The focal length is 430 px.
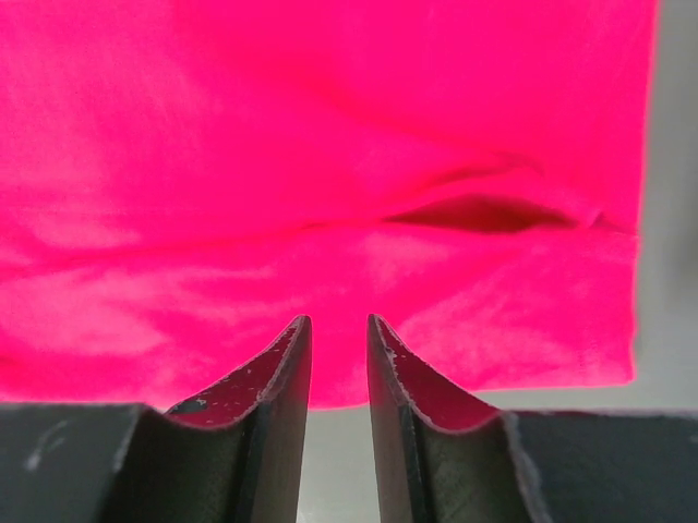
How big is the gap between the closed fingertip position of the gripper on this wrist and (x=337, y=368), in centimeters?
9.7

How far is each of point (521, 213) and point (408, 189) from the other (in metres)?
0.055

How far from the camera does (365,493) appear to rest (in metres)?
0.270

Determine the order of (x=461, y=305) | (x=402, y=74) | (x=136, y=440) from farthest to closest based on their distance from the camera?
(x=461, y=305) > (x=402, y=74) > (x=136, y=440)

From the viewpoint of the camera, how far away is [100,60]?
0.201 meters

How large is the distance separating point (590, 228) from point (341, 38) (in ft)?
0.470

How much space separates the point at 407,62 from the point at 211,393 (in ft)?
0.539

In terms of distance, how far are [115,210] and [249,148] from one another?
3.26 inches

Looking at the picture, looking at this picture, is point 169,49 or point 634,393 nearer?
point 169,49

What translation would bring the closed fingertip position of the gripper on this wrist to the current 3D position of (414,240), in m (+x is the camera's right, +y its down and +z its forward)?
(0.036, -0.032, 0.063)

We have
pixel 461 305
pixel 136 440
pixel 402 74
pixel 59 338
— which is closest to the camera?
pixel 136 440

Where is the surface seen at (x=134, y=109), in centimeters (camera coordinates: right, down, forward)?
(-10.4, -7.6, 20.6)

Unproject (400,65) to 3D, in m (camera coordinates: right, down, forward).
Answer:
(0.023, -0.088, 0.188)

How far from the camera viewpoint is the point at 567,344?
0.710 ft

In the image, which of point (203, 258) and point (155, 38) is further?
point (203, 258)

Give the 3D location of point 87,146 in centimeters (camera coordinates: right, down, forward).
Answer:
(-13.3, -6.0, 21.5)

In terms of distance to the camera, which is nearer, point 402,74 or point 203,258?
point 402,74

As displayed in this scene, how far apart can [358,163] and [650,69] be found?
0.130m

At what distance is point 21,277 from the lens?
0.248 meters

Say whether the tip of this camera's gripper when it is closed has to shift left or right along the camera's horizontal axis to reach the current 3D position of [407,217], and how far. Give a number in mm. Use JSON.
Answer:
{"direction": "right", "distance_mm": 32}

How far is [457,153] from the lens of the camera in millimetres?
197

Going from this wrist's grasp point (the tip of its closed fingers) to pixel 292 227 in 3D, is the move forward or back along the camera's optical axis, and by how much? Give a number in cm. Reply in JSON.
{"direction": "forward", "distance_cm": 7.1}

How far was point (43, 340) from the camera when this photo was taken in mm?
259

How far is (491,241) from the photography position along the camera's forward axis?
0.204m

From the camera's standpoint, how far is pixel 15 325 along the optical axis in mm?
259

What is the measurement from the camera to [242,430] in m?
0.053

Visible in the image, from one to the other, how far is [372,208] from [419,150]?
0.115 feet
